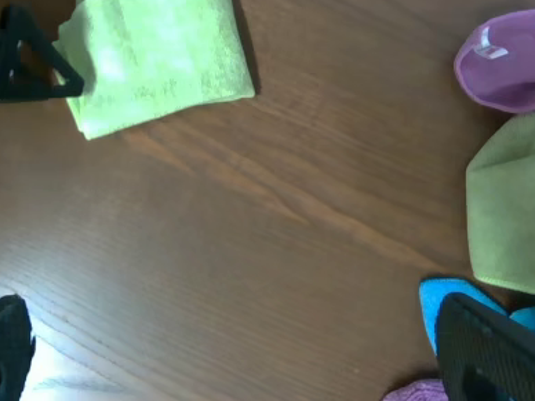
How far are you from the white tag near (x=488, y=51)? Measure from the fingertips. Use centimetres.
41.4 cm
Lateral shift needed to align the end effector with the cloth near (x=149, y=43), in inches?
left: 2.7 in
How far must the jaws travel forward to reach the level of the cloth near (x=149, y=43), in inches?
12.5 in
